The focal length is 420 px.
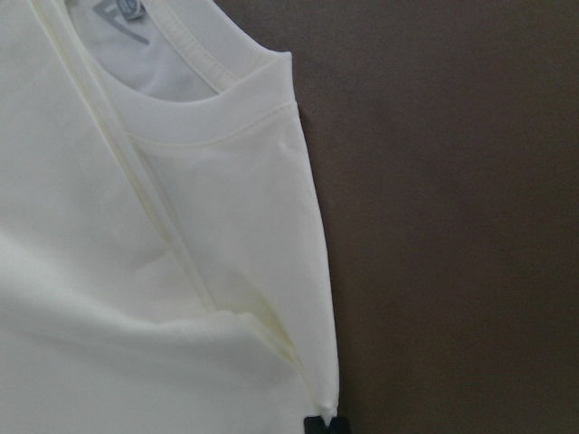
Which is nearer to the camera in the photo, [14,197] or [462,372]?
[462,372]

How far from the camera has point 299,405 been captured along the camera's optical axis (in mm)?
171

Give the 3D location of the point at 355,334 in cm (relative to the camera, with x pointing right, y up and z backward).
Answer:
(2.8, -5.2, -18.2)

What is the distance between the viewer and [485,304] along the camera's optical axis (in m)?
0.18

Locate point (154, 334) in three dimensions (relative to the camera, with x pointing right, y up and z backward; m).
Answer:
(-0.063, -0.055, -0.194)

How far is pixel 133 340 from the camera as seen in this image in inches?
7.68

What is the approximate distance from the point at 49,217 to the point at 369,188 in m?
0.16

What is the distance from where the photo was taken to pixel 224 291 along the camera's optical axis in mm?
191

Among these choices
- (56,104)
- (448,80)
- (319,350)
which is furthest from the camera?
(56,104)

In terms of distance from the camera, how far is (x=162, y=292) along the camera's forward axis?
196 millimetres

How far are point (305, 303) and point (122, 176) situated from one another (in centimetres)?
10.8

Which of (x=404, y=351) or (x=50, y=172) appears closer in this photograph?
(x=404, y=351)

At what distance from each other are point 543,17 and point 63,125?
0.762 ft

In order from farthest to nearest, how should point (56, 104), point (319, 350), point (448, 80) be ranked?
point (56, 104)
point (448, 80)
point (319, 350)

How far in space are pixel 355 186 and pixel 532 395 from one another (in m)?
0.11

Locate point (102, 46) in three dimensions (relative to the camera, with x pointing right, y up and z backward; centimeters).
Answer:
(-9.7, 8.8, -21.6)

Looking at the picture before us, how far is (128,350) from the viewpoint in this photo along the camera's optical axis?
19.5cm

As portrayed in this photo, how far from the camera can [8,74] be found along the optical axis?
0.22 m

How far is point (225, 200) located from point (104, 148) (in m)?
0.07

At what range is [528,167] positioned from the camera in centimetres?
18.1

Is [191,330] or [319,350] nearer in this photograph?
[319,350]

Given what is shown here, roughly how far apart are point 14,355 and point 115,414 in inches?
2.31

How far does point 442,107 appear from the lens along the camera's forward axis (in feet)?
0.62
